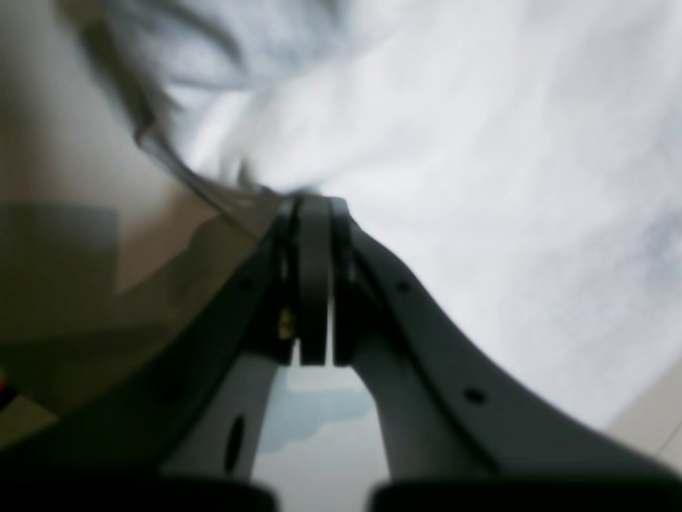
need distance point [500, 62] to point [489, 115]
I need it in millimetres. Around 19 mm
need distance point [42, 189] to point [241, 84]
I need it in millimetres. Around 68 mm
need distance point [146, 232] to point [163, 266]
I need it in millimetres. Around 12 mm
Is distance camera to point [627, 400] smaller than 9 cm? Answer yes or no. No
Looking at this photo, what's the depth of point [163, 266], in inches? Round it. Around 5 in
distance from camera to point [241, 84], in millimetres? Around 113 mm
